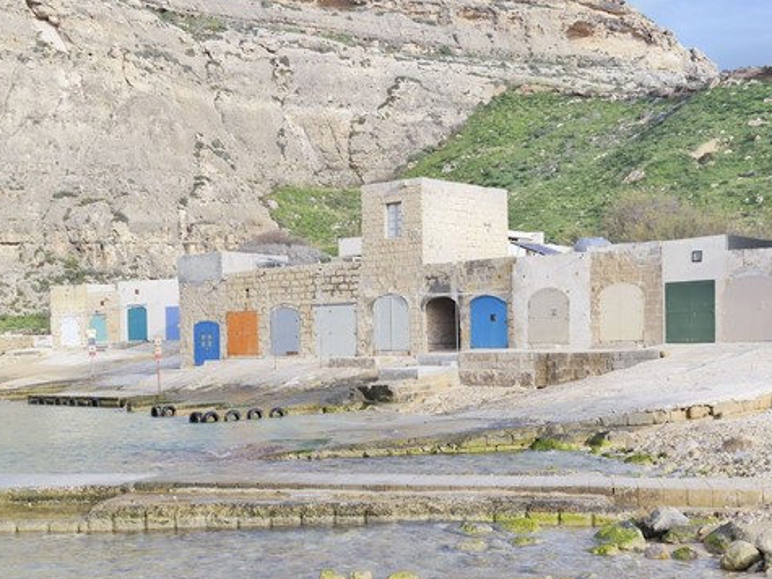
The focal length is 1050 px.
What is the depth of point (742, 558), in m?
8.398
